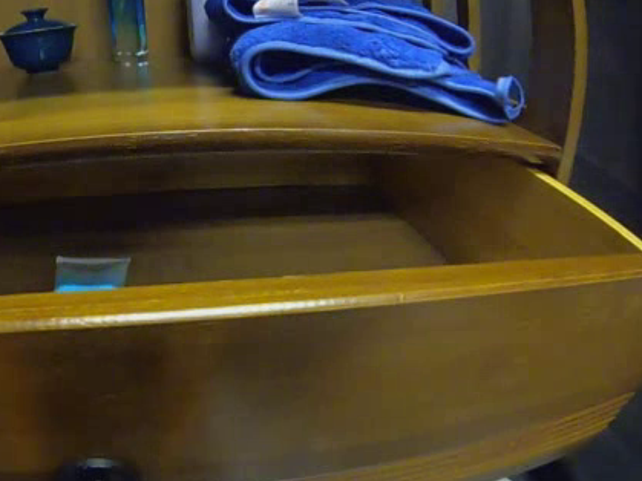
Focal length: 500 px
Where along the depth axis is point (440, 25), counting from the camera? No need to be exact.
The estimated depth of point (440, 25) from the camera is 30 centimetres.
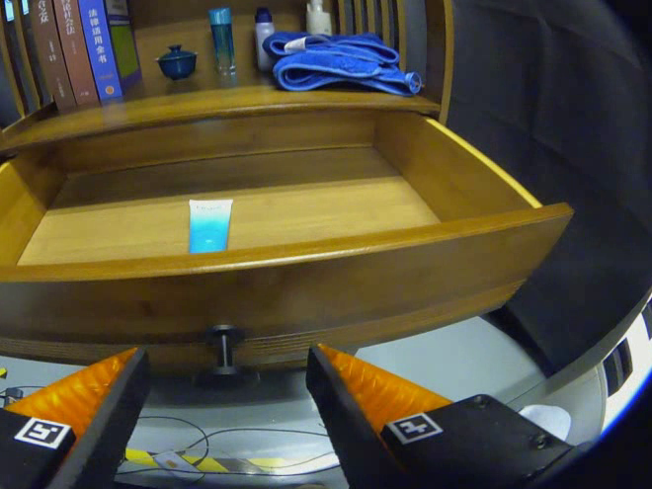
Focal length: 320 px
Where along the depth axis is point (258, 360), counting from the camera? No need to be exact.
The estimated depth of point (258, 360) from the camera is 18 centimetres.
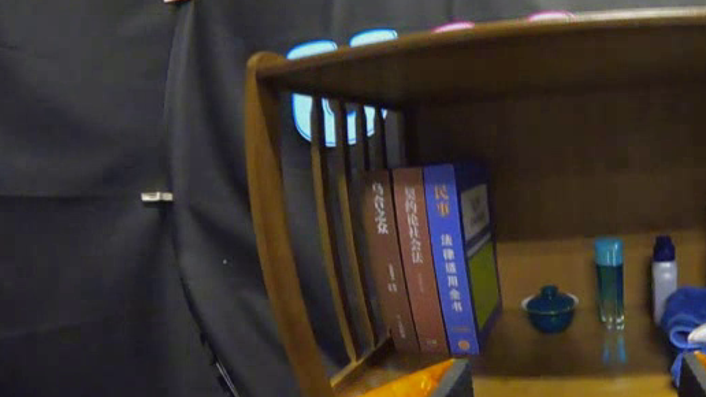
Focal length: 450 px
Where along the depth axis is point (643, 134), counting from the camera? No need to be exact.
The estimated depth of point (643, 134) from the camera is 51 centimetres.
